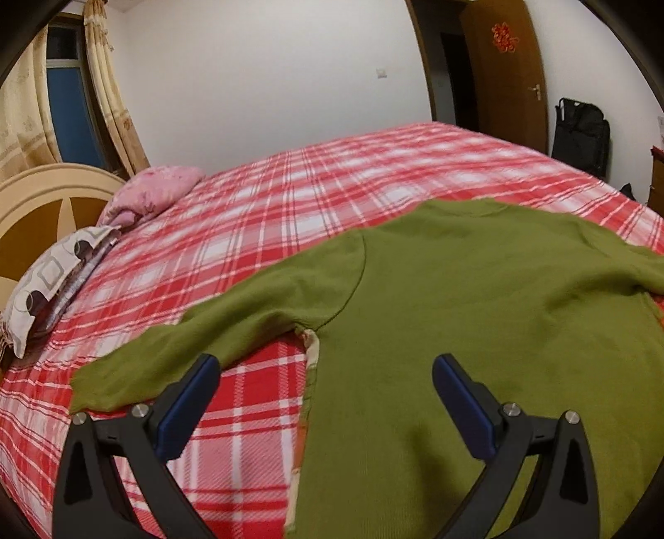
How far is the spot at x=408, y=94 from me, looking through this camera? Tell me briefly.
67 inches from the camera.
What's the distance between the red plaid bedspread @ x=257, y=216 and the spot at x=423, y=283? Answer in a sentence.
My estimate is 14 inches.
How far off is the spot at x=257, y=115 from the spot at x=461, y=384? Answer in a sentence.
It comes to 80 inches.
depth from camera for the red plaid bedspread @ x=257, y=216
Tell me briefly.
Close to 19 inches.
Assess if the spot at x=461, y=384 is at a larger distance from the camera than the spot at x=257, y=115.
no
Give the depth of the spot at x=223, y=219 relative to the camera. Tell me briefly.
20 inches, roughly.
